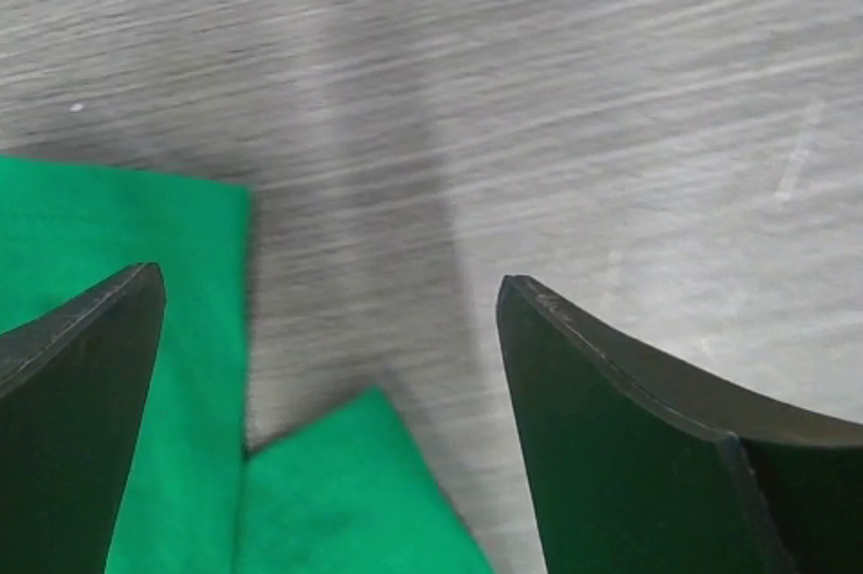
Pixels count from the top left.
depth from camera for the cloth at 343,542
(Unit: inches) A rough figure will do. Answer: 7 in
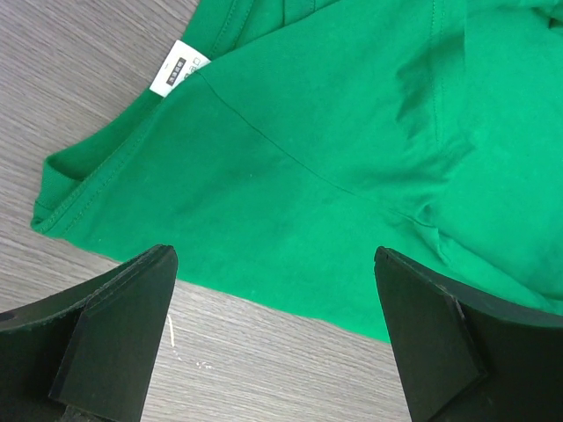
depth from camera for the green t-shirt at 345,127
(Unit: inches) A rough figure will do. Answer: 9 in
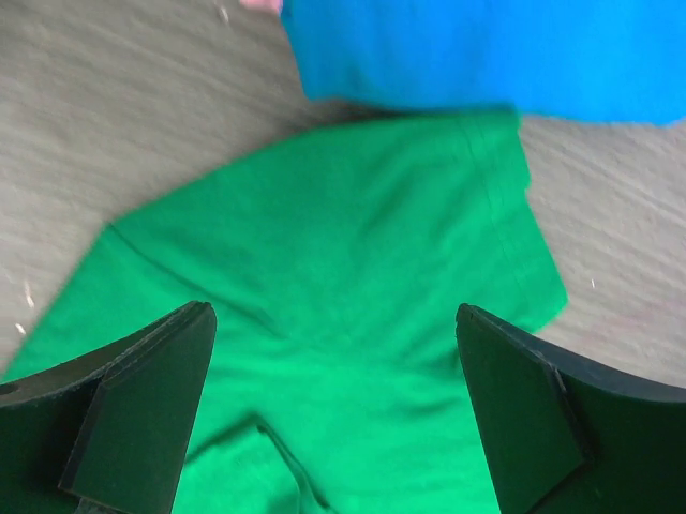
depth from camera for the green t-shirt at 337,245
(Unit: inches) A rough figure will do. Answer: 8 in
